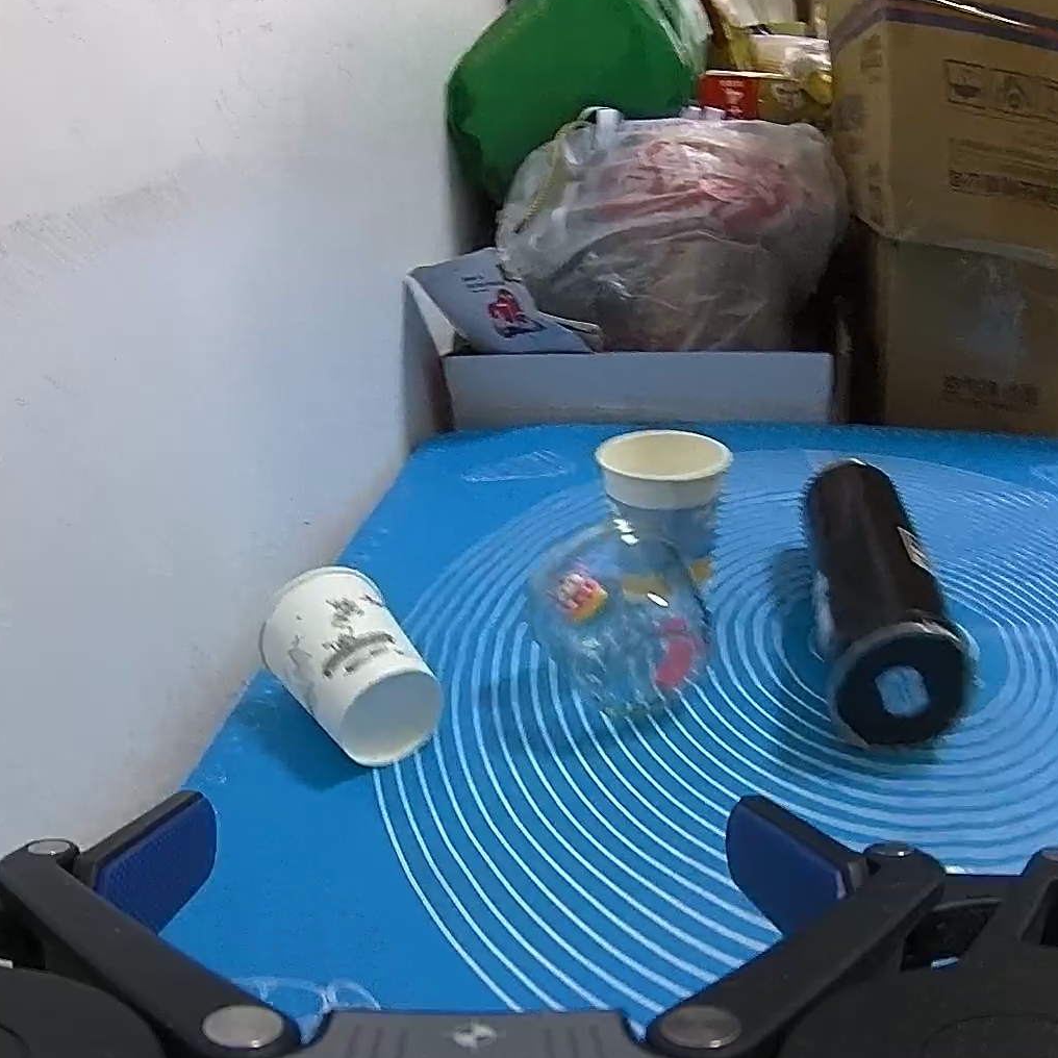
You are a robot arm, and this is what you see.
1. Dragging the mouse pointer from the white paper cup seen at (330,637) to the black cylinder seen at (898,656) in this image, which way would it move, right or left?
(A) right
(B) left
A
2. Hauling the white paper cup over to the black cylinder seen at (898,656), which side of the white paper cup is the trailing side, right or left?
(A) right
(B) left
B
